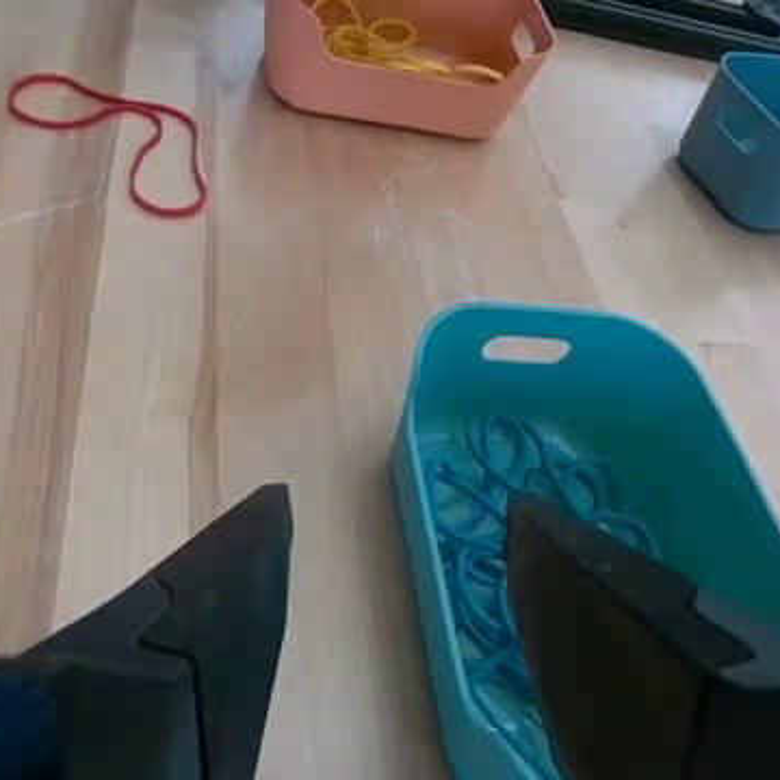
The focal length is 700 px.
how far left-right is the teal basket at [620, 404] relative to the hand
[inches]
3.7 to the right
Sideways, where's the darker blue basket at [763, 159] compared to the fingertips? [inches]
9.0 to the right
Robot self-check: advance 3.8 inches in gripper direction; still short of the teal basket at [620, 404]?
Yes.
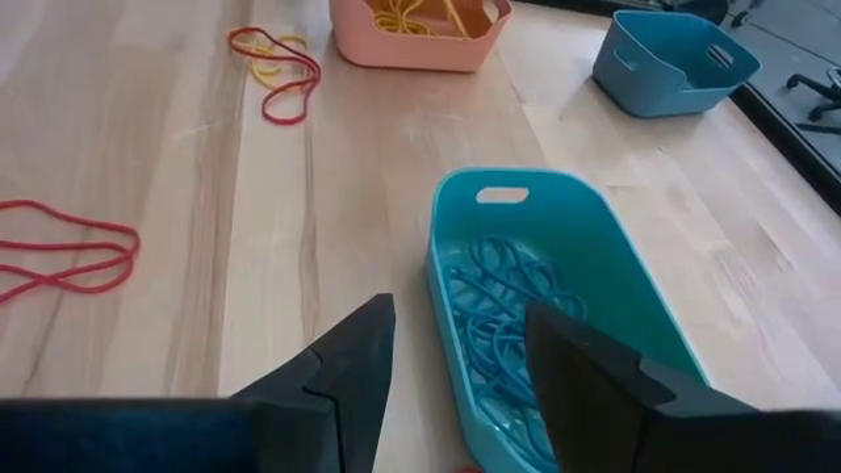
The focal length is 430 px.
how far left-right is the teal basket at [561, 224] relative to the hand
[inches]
3.0 to the right
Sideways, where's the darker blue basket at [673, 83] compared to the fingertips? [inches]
8.6 to the right
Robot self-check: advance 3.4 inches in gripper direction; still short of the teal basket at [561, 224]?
Yes.
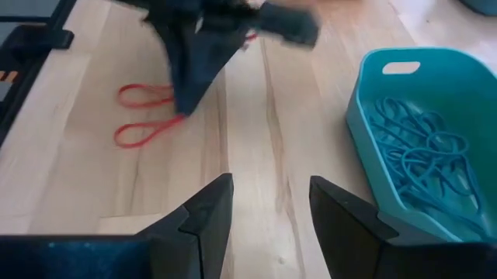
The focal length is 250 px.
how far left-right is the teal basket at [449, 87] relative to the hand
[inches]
6.5 to the right
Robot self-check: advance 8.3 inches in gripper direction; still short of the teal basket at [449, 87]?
No.
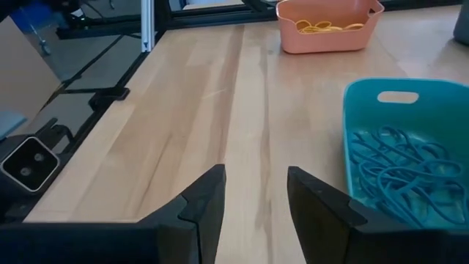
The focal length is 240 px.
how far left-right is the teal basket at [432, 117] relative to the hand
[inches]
6.6 to the right
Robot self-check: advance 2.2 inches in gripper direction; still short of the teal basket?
Yes.
